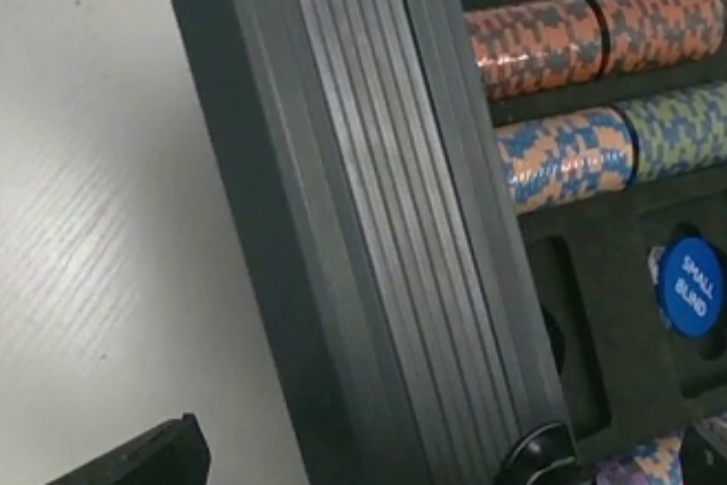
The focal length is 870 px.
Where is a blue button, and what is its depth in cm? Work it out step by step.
Pixel: (688, 272)
Edges: (691, 236), (691, 338)
Apparent size = 338 − 236 = 102 px
Real size ≈ 5.0 cm
Depth = focal length × real size ÷ apparent size = 870 × 5.0 ÷ 102 = 42.6 cm
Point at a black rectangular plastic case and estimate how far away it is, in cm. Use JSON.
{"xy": [639, 382], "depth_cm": 40.2}
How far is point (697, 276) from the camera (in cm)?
43.0
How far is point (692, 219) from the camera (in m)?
0.432
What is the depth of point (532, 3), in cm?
37.6
